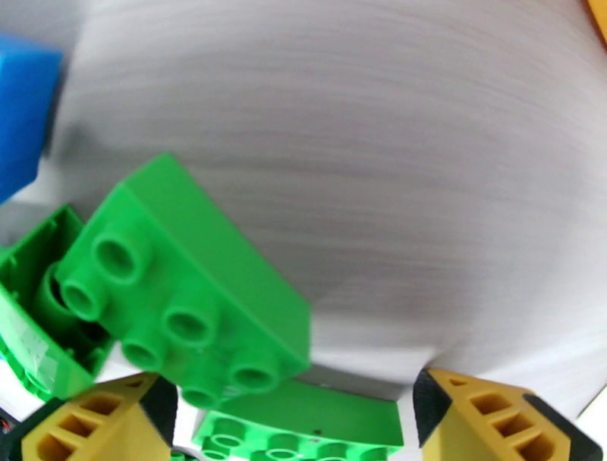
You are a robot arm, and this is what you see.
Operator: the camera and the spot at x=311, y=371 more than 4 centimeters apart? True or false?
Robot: True
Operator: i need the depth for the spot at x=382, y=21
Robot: ~4.3 centimeters
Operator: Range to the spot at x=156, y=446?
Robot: ~6.9 centimeters
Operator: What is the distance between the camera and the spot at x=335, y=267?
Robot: ~6.7 centimeters
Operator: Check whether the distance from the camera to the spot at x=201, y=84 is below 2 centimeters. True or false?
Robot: False
